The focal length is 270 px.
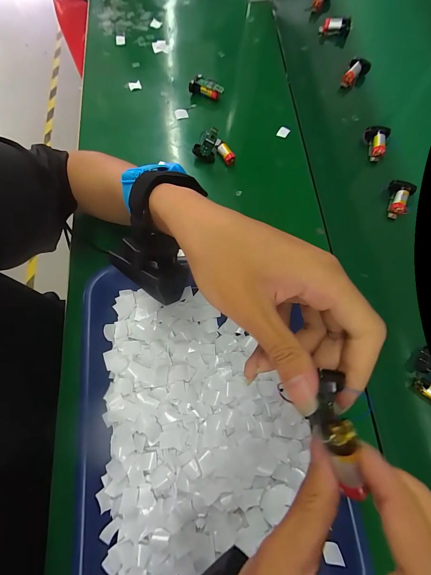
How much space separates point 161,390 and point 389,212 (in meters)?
0.37

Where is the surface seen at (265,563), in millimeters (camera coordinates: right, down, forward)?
(23, 126, 125)

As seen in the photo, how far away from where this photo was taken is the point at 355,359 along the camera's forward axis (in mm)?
144

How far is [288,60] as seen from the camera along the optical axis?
0.49 m

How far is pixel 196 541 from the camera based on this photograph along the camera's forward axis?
0.26 metres

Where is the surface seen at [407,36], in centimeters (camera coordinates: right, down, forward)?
(43.8, -57.1, 62.5)

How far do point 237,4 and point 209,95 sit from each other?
237mm

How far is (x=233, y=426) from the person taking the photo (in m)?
0.28

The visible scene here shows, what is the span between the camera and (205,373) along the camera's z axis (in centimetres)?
30.1

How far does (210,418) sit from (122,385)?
0.10 metres

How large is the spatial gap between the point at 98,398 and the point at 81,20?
1.38 metres

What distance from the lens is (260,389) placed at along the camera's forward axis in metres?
0.30

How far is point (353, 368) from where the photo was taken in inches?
5.70

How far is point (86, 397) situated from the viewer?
0.943 feet

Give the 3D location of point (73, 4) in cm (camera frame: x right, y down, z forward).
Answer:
(-50.3, -100.2, 97.0)

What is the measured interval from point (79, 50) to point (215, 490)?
161.8 centimetres

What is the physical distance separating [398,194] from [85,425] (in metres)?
0.47

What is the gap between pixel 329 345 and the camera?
164 millimetres

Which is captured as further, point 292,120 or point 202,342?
point 292,120

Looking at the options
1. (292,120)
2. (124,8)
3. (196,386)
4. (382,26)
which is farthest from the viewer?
(382,26)

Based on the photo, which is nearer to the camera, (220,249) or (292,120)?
(220,249)

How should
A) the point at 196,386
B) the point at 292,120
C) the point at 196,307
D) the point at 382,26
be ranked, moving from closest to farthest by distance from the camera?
the point at 196,386 < the point at 196,307 < the point at 292,120 < the point at 382,26

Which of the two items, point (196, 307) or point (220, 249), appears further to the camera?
point (196, 307)
